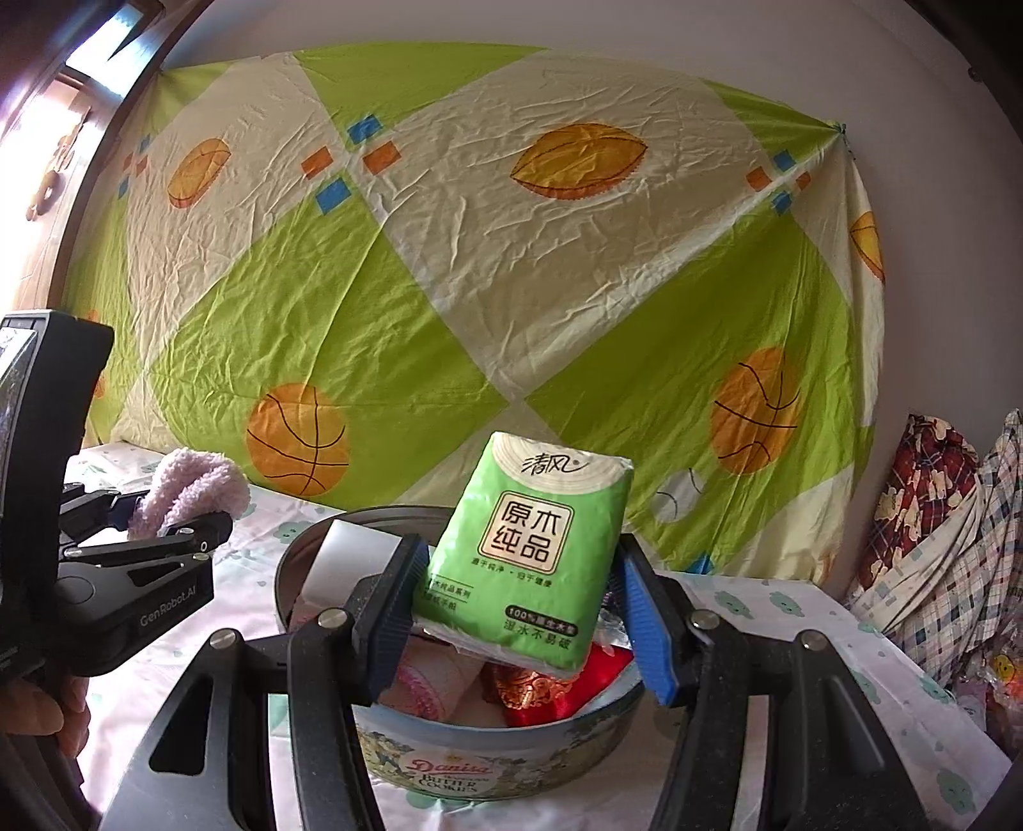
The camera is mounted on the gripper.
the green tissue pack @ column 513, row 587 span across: 4.6 cm
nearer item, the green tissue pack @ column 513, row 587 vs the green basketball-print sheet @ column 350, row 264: The green tissue pack
